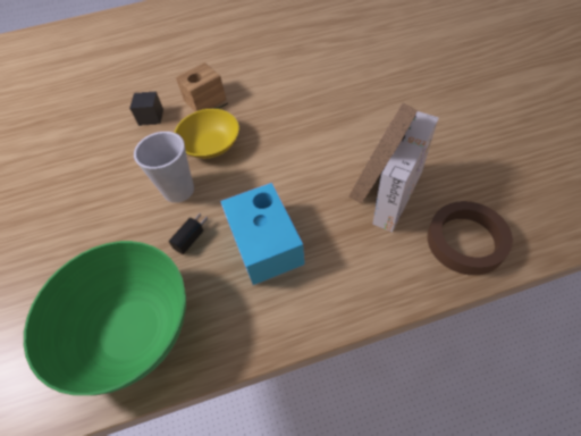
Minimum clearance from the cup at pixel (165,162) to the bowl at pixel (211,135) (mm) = 22
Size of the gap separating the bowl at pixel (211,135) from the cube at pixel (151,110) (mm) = 61
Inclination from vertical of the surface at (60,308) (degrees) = 29
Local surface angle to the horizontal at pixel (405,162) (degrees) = 1
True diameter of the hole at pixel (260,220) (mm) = 20
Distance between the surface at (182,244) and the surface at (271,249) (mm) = 139
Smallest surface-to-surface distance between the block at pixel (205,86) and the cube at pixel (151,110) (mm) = 41
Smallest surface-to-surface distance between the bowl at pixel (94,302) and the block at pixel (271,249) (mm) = 78
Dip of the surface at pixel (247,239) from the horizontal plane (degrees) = 0
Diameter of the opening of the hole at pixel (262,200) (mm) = 29
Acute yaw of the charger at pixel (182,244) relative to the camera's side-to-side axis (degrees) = 57
